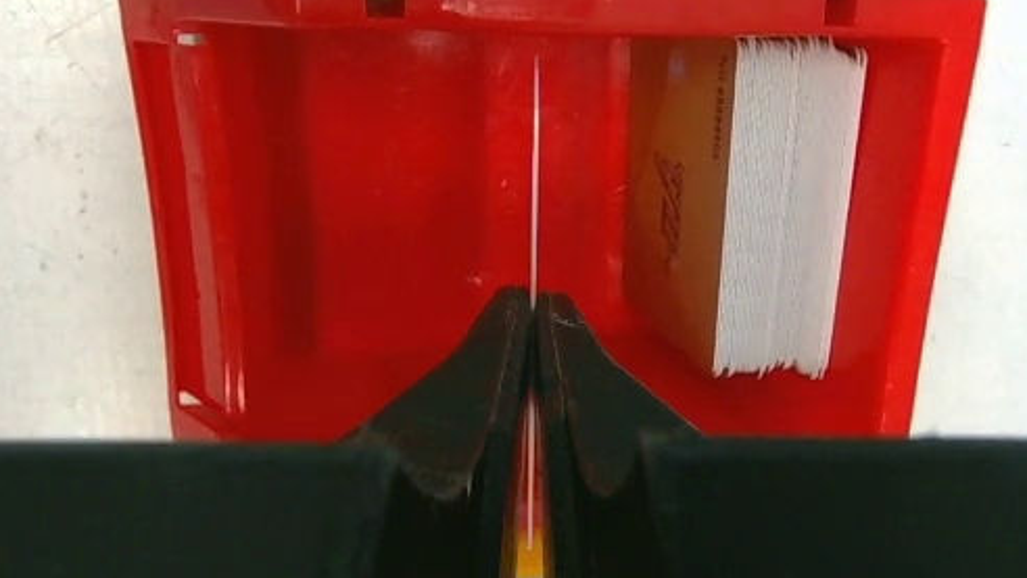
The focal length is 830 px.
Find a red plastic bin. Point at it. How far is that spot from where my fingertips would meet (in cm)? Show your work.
Where the fingertips would meet: at (530, 313), depth ~ 14.9 cm
Red plastic bin: at (339, 124), depth ~ 22.3 cm
Forward = object depth - fingertip depth = 22.3 - 14.9 = 7.4 cm
Right of the fingertips ~ -5.3 cm
Down from the fingertips ~ -4.2 cm
Distance = sqrt(forward**2 + right**2 + down**2) = sqrt(7.4**2 + (-5.3)**2 + (-4.2)**2) = 10.0 cm
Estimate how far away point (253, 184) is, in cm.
19.8
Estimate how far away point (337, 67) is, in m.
0.218
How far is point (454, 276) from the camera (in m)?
0.242
